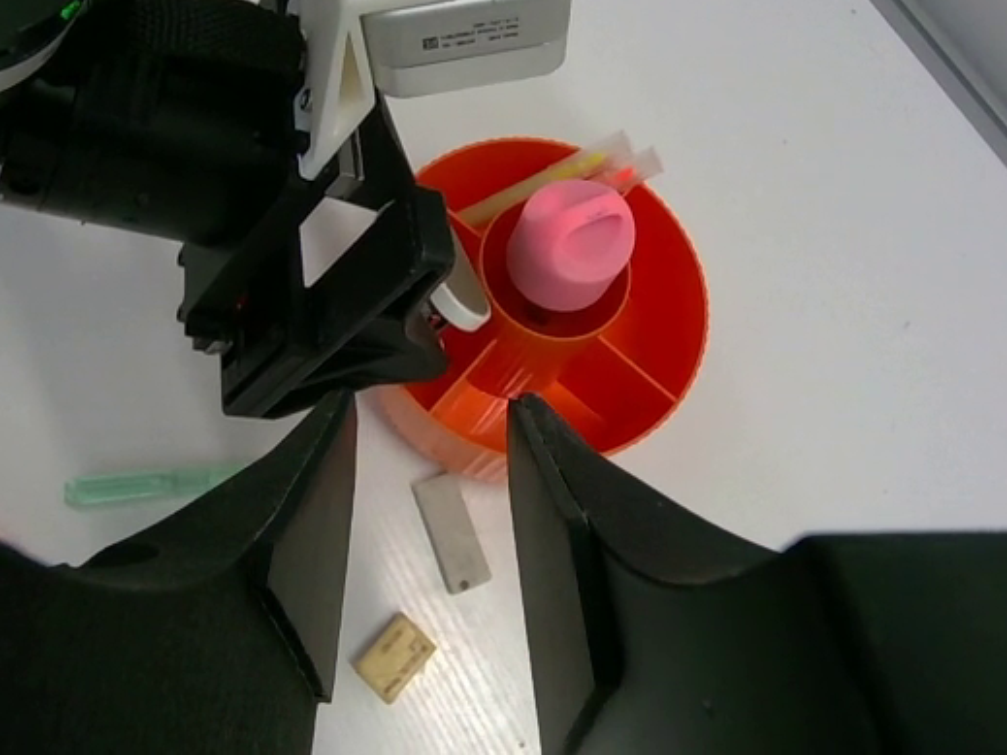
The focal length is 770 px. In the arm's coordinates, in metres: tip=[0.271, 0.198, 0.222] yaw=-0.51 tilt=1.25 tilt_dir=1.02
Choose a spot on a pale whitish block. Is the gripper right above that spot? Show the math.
Pale whitish block: pixel (445, 517)
Going straight down, the gripper lands at: (376, 529)
Error right in the image ≈ 0.032 m
Error up in the image ≈ 0.006 m
Image right, in the arm's axes = (cos(yaw), sin(yaw)) = (cos(-0.51), sin(-0.51)) = (0.873, -0.488)
Image up, in the arm's axes = (-sin(yaw), cos(yaw)) = (0.488, 0.873)
Move = error right × image right + error up × image up = 0.032 × (0.873, -0.488) + 0.006 × (0.488, 0.873) = (0.031, -0.010) m
New position = tip + move = (0.271, 0.198) + (0.031, -0.010) = (0.302, 0.188) m
Length of the move = √(0.031² + (-0.010)²) = 0.033 m
Lined up (within 0.02 m)? 0.033 ≥ 0.02, so no
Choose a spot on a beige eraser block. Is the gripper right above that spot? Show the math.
Beige eraser block: pixel (402, 649)
Going straight down, the gripper lands at: (376, 529)
Error right in the image ≈ 0.012 m
Error up in the image ≈ -0.053 m
Image right, in the arm's axes = (cos(yaw), sin(yaw)) = (cos(-0.51), sin(-0.51)) = (0.873, -0.488)
Image up, in the arm's axes = (-sin(yaw), cos(yaw)) = (0.488, 0.873)
Move = error right × image right + error up × image up = 0.012 × (0.873, -0.488) + (-0.053) × (0.488, 0.873) = (-0.015, -0.052) m
New position = tip + move = (0.271, 0.198) + (-0.015, -0.052) = (0.256, 0.146) m
Length of the move = √((-0.015)² + (-0.052)²) = 0.054 m
Lined up (within 0.02 m)? 0.054 ≥ 0.02, so no
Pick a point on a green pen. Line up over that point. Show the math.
Green pen: pixel (92, 492)
Going straight down, the gripper lands at: (376, 529)
Error right in the image ≈ -0.134 m
Error up in the image ≈ 0.016 m
Image right, in the arm's axes = (cos(yaw), sin(yaw)) = (cos(-0.51), sin(-0.51)) = (0.873, -0.488)
Image up, in the arm's axes = (-sin(yaw), cos(yaw)) = (0.488, 0.873)
Move = error right × image right + error up × image up = -0.134 × (0.873, -0.488) + 0.016 × (0.488, 0.873) = (-0.109, 0.079) m
New position = tip + move = (0.271, 0.198) + (-0.109, 0.079) = (0.162, 0.277) m
Length of the move = √((-0.109)² + 0.079²) = 0.135 m
Lined up to begin with (within 0.02 m)? 0.135 ≥ 0.02, so no
